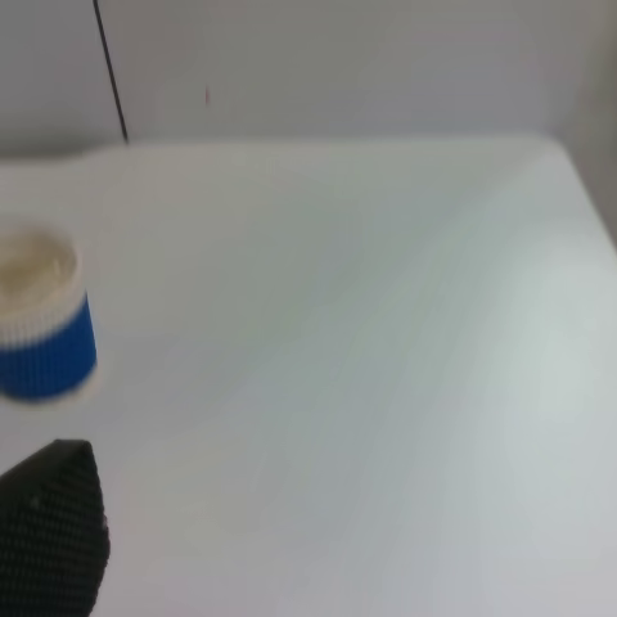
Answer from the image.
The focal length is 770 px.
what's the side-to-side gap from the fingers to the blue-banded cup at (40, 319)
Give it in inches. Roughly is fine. 8 in to the left
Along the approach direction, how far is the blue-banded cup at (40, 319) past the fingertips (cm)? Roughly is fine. Around 28 cm
